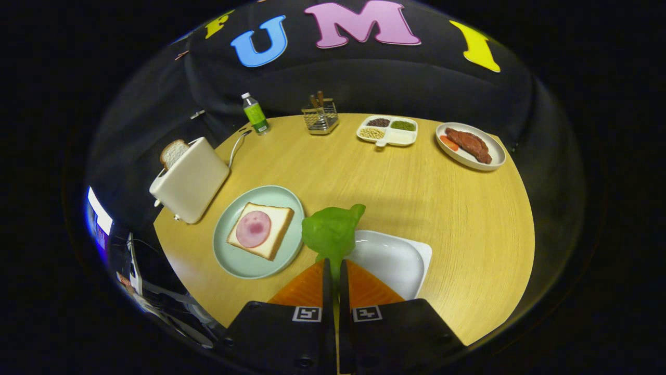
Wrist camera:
The distance from the camera to the leafy greens at <332, 232> is 16 cm.
The z-distance from the camera to the spot at <277, 153> is 48 cm.
The range from the camera to the pale green plate at <234, 260> is 24 cm.
The z-distance from the camera to the spot at <397, 298> is 8 cm.
